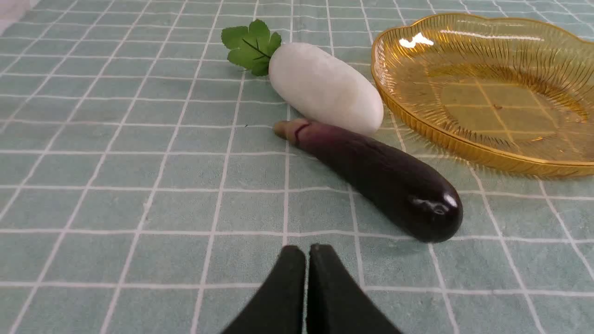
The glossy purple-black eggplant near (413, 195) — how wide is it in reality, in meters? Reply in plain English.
It's about 0.037 meters across.
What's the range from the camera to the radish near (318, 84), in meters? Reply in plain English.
It's 0.329 meters away.
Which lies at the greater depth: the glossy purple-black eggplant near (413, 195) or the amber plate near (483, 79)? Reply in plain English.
The amber plate is the farther one.
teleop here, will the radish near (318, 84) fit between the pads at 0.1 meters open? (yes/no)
yes
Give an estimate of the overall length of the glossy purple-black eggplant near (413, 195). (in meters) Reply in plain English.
Looks like 0.129 meters.
